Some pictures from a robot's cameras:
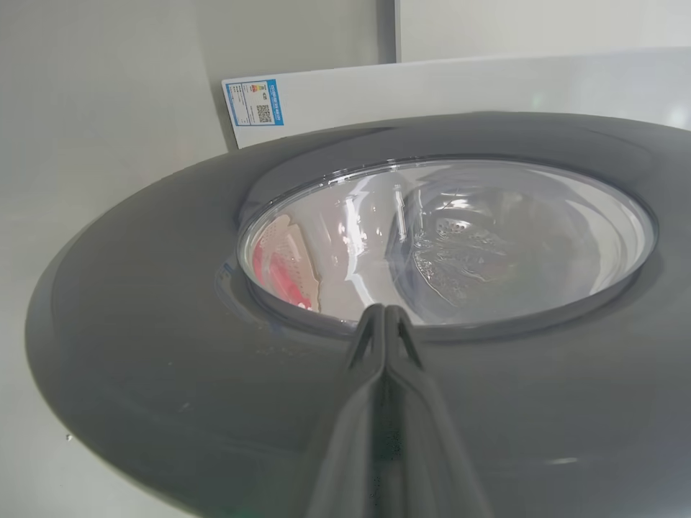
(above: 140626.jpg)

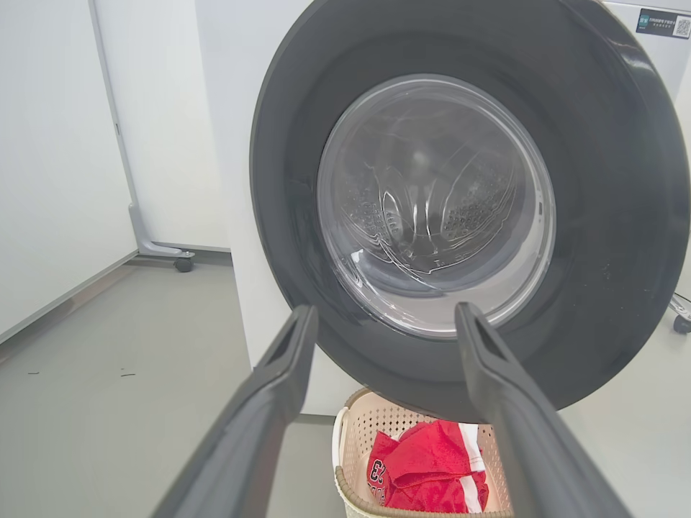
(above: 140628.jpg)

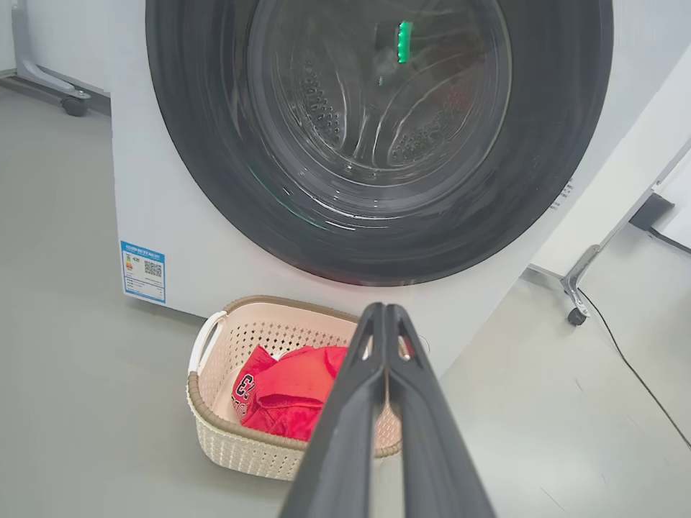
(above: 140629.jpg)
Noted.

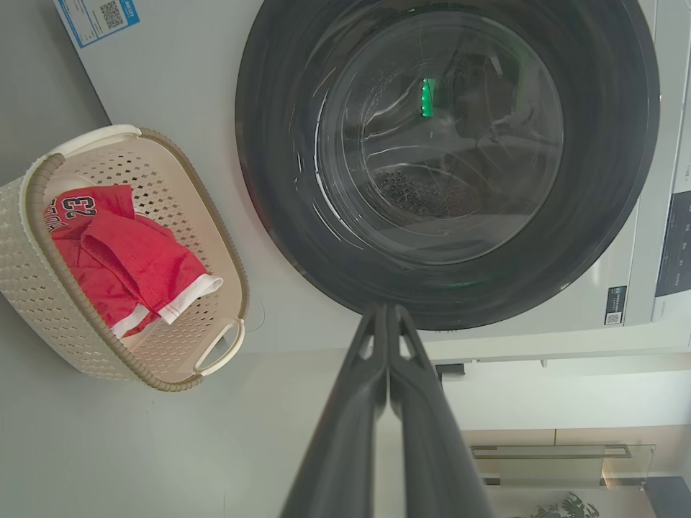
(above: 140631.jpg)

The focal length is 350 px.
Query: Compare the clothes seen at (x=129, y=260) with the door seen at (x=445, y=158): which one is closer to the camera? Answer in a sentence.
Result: The clothes are the nearer one.
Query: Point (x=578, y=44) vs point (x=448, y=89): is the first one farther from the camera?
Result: no
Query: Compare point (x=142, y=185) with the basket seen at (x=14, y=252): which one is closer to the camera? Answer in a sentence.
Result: The basket seen at (x=14, y=252) is the nearer one.
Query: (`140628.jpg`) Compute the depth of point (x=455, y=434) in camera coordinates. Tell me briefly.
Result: Somewhere near 49.6 centimetres.
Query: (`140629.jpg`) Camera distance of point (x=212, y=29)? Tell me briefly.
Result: Around 39.6 centimetres.
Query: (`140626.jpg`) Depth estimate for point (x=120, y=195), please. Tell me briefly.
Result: 47.6 centimetres, roughly.
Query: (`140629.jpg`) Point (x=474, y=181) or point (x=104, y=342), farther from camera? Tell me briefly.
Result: Looks like point (x=104, y=342).
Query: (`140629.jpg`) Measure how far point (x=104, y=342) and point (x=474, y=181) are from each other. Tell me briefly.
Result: About 55.9 centimetres, straight-line.
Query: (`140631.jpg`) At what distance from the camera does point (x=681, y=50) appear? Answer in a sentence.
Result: It's 32.2 centimetres away.
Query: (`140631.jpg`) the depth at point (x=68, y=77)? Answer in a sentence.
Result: That's 46.8 centimetres.
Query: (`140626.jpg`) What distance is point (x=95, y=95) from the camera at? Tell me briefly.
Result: About 43.5 centimetres.
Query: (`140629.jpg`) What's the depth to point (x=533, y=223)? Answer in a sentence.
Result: It's roughly 43.2 centimetres from the lens.
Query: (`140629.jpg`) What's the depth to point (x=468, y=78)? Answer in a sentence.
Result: That's 40.8 centimetres.
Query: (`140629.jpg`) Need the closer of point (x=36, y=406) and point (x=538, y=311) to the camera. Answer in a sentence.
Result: Point (x=36, y=406) is the nearer one.
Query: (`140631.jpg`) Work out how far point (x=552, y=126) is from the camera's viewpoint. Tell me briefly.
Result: Somewhere near 40.2 centimetres.
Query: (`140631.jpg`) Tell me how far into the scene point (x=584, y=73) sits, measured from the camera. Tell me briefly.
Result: Somewhere near 35.5 centimetres.
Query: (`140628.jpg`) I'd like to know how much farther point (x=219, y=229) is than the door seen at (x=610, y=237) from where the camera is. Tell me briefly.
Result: 88.1 centimetres, approximately.
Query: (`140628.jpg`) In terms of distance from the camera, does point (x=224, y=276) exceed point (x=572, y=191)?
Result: yes
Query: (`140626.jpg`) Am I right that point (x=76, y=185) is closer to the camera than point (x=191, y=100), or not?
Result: yes
